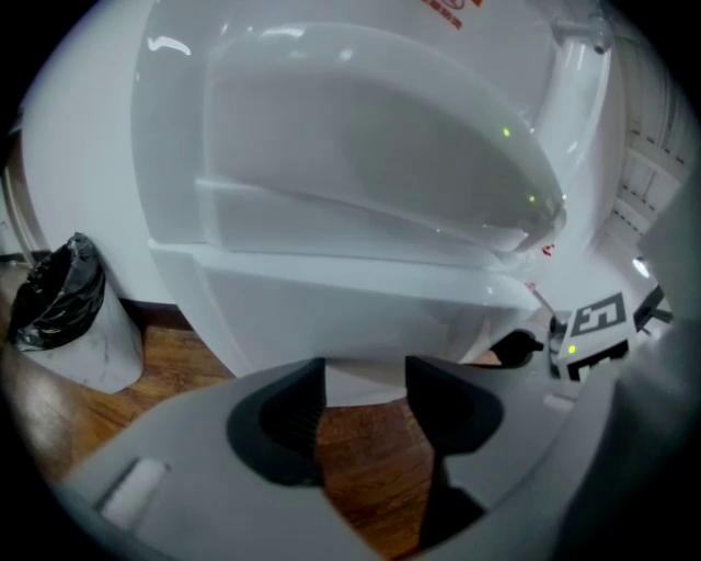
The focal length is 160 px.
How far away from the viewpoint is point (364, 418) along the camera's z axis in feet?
1.021

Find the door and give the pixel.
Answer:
[330, 317]
